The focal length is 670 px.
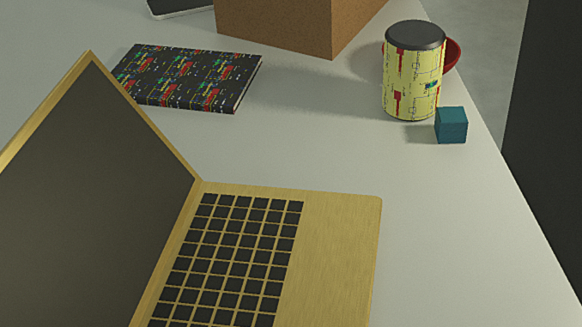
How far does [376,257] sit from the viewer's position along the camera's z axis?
0.669m

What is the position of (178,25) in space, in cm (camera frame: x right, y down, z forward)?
(-17.9, -22.1, 107.7)

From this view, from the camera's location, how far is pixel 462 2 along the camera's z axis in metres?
2.543

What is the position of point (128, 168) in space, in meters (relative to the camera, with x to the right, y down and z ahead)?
(-0.159, 0.005, 0.664)

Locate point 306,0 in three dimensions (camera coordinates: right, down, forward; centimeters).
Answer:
(2.2, -22.7, 93.1)

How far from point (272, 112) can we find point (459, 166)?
0.835 feet

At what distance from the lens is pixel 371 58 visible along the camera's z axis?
0.971m

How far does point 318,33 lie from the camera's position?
0.954m

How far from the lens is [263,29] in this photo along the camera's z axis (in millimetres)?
1000

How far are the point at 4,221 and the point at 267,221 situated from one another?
0.262 m

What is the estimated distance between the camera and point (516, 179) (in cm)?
168.2

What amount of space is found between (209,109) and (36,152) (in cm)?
33.0

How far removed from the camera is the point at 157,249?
662mm

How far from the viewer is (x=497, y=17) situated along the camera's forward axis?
2.435 metres

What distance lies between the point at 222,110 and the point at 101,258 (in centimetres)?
32.7

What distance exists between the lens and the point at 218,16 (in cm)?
102.9
